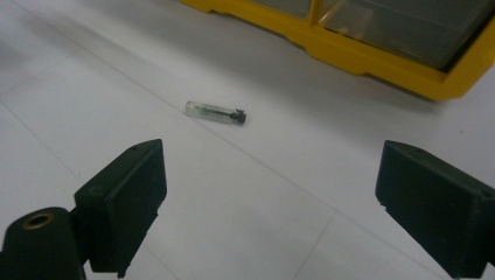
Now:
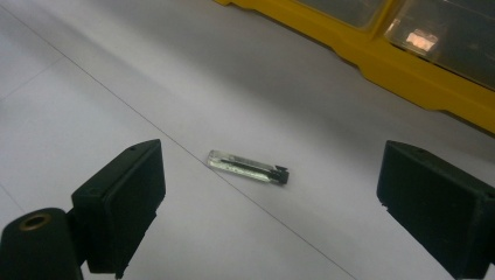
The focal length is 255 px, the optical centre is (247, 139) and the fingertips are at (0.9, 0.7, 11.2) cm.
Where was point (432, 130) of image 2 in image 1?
[361, 89]
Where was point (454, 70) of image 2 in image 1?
[373, 44]
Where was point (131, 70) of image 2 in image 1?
[133, 56]
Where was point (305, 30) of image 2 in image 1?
[265, 25]
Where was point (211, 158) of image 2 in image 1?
[188, 107]
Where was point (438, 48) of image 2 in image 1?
[361, 30]
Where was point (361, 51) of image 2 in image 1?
[304, 34]
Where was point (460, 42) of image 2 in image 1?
[376, 26]
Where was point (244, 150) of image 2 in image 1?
[215, 102]
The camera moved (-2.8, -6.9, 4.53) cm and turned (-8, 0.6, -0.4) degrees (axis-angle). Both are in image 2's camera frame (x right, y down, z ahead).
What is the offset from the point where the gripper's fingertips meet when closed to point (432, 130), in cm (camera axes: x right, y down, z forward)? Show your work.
Same point in image 1: (361, 89)
Lens distortion: small
Corrected for the turn = (361, 89) rotated by (8, -0.6, 0.4) degrees = (363, 52)
Parallax in y = 52 − 130 = -78 px
Pixels from centre = 52 − 139 = -87 px
Depth = (focal length × move down − pixels from centre × move ahead) / parallax = (255 × (-6.9) − (-87) × 4.53) / (-78) = (-1759.5 − (-394.11)) / (-78) = -1365.39 / (-78) = 17.5 cm
Right of the camera ≈ 12.9 cm
Down from the camera ≈ -0.7 cm
Offset = (right, down, depth) − fingertips = (12.9, -0.7, 17.5) − (0.9, 0.7, 11.2) = (12.0, -1.4, 6.3) cm
Between the fingers? no
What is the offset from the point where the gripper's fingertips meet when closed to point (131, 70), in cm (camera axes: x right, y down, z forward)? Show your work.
Same point in image 1: (133, 56)
Lens distortion: small
Corrected for the turn = (133, 56) rotated by (8, -0.6, 0.4) degrees = (124, 13)
Parallax in y = 13 − 70 = -57 px
Pixels from centre = 13 − 139 = -126 px
Depth = (focal length × move down − pixels from centre × move ahead) / parallax = (255 × (-6.9) − (-126) × 4.53) / (-57) = (-1759.5 − (-570.78)) / (-57) = -1188.72 / (-57) = 20.9 cm
Right of the camera = (x − centre x) × depth / focal length = (131 − 247) × 20.9 / 255 = -9.5 cm
Down from the camera = (y − centre y) × depth / focal length = (70 − 139) × 20.9 / 255 = -5.7 cm
Offset = (right, down, depth) − fingertips = (-9.5, -5.7, 20.9) − (0.9, 0.7, 11.2) = (-10.4, -6.4, 9.7) cm
Between the fingers? no
